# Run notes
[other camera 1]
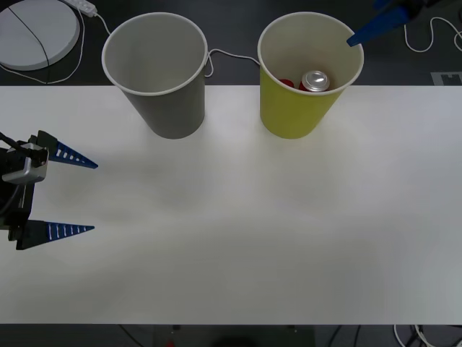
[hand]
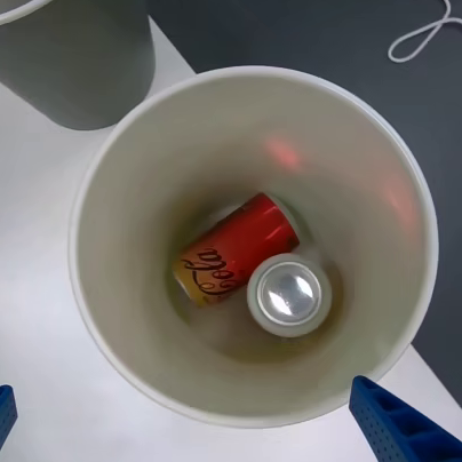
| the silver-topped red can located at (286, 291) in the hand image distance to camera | 0.35 m |
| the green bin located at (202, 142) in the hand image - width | 0.20 m |
